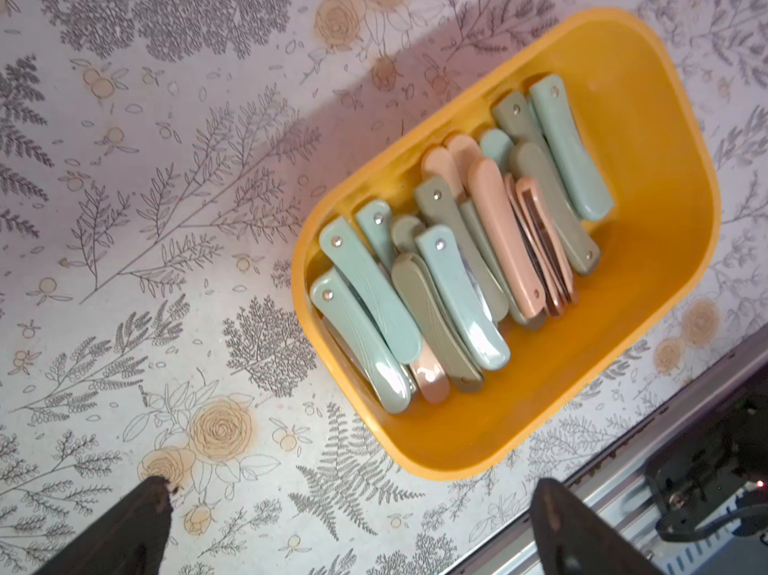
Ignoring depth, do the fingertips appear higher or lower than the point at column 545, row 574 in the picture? higher
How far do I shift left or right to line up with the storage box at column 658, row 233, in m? right by 0.197
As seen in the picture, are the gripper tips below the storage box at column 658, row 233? yes
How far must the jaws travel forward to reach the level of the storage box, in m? 0.166
